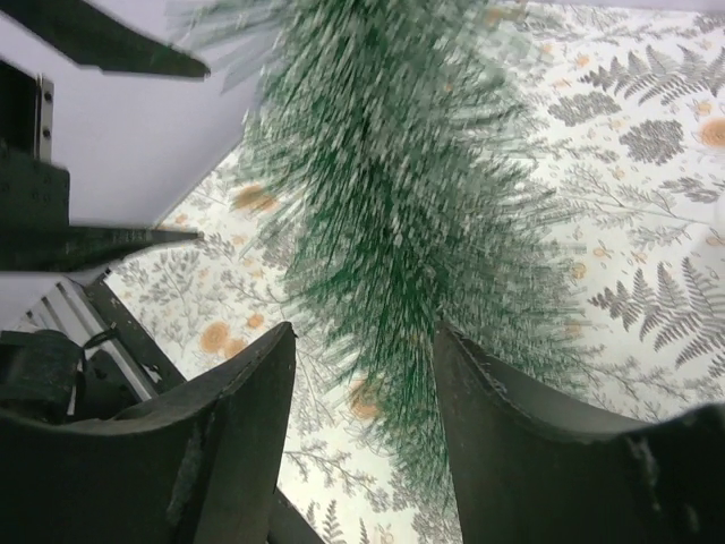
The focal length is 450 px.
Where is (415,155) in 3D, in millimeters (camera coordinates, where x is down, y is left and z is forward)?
(-37, -15, 136)

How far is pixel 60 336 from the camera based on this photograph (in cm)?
43.5

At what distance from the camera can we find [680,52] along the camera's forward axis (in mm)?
498

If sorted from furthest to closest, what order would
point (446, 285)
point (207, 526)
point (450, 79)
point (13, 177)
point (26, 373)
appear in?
point (26, 373) > point (13, 177) > point (446, 285) > point (450, 79) > point (207, 526)

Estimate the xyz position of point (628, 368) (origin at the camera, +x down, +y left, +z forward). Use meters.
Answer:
(0.073, -0.208, 0.350)

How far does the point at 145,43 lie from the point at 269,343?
0.190m

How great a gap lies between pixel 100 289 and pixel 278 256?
12.26 inches

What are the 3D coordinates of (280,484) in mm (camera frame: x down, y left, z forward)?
(189, 79, 402)

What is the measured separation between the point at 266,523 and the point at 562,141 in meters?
0.503

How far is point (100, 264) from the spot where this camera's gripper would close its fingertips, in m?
0.170

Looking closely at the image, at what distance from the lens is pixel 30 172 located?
0.719 ft

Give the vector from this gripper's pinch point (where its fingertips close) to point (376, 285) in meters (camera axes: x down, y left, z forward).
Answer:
(-0.017, -0.005, 0.006)

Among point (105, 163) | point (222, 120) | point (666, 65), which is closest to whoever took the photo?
point (666, 65)

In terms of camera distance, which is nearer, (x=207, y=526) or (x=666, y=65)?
(x=207, y=526)

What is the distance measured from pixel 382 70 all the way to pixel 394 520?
1.121ft

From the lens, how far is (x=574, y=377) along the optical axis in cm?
35.9

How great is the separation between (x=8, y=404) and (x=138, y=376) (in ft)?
0.529

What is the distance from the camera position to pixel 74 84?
610 millimetres

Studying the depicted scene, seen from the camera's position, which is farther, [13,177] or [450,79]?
[13,177]

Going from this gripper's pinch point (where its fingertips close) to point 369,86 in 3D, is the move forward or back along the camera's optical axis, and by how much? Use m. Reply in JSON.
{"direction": "back", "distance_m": 0.024}

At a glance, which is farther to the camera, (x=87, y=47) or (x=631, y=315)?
(x=631, y=315)

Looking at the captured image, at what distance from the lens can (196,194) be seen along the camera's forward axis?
0.694 metres

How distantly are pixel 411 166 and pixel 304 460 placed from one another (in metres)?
0.344

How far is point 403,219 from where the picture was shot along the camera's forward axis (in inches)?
5.65

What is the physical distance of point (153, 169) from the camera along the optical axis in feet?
2.407

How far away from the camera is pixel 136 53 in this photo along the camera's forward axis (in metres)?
0.224

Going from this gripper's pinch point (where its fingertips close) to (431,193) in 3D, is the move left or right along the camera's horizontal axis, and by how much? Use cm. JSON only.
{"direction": "right", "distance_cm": 2.2}
